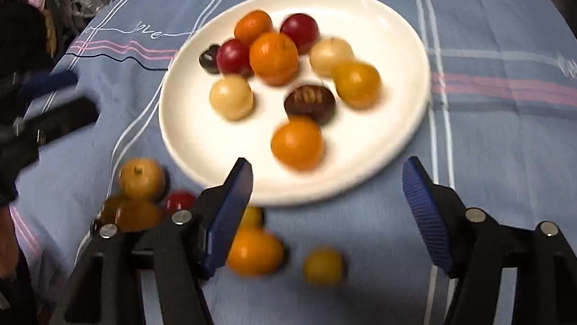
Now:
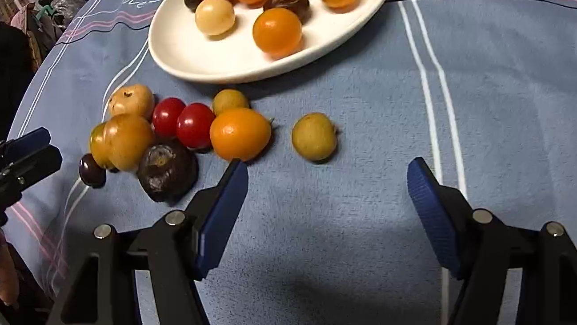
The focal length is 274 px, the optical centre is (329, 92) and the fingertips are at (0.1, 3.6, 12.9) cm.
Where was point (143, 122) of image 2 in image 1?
[153, 207]
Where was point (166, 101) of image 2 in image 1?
[177, 194]
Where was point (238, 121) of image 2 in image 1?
[251, 246]
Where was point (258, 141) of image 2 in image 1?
[270, 265]
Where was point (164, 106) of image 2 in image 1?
[175, 199]
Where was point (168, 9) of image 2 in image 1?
[181, 70]
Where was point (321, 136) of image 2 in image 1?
[332, 278]
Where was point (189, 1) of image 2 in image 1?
[204, 62]
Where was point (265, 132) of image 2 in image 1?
[278, 260]
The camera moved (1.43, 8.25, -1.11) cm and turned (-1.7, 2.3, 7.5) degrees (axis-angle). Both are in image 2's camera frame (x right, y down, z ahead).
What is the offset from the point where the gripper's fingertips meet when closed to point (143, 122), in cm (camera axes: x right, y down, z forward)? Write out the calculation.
In image 1: (153, 207)
Lens distortion: too large to triangulate
Depth by eye: about 17.3 cm
Right of the camera: about -14.2 cm
Down from the camera: about 2.3 cm
From the fingertips = (right, down, depth) - fingertips = (-14.2, 2.3, 17.3) - (0.1, 3.6, 12.9) = (-14.3, -1.3, 4.4) cm
Is that point where the fingertips would close? no
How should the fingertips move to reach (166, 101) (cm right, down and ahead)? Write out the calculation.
In image 1: (177, 194)
Lens distortion: too large to triangulate
Depth by eye: about 18.4 cm
Right of the camera: about -12.5 cm
Down from the camera: about 0.7 cm
From the fingertips = (right, down, depth) - fingertips = (-12.5, 0.7, 18.4) - (0.1, 3.6, 12.9) = (-12.6, -2.9, 5.5) cm
Is that point where the fingertips would close? no
